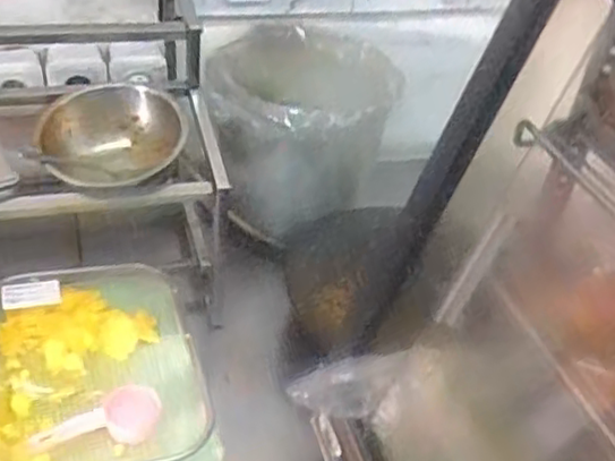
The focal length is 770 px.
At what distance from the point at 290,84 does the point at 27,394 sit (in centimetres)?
63.3

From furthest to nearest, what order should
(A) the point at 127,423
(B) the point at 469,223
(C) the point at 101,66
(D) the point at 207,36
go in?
(D) the point at 207,36
(C) the point at 101,66
(A) the point at 127,423
(B) the point at 469,223

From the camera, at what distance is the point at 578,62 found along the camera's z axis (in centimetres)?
60.2

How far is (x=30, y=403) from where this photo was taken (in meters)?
0.77

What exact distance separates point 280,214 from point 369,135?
198 mm

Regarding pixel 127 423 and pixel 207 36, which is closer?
pixel 127 423

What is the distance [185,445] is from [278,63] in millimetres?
646

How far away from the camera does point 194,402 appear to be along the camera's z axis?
30.25 inches

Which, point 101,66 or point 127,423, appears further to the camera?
point 101,66

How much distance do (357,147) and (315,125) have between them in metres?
0.09

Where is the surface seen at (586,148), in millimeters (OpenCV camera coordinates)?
(232, -68, 650)

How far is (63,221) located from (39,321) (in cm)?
11.6

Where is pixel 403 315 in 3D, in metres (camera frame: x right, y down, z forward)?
(0.090, 0.079, 0.725)

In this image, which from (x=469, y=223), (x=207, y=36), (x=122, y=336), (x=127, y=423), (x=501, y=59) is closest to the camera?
(x=501, y=59)

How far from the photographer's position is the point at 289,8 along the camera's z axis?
1.15 meters

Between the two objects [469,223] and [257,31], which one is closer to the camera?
[469,223]

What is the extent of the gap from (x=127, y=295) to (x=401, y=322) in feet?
1.23

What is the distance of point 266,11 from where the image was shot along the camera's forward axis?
1.14 m

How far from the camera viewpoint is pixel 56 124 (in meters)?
0.94

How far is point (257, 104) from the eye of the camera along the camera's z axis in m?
1.09

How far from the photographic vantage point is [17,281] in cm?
88.6

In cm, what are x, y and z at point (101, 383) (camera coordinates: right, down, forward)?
(-21.6, 16.0, 80.4)

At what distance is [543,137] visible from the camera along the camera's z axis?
62.4 centimetres
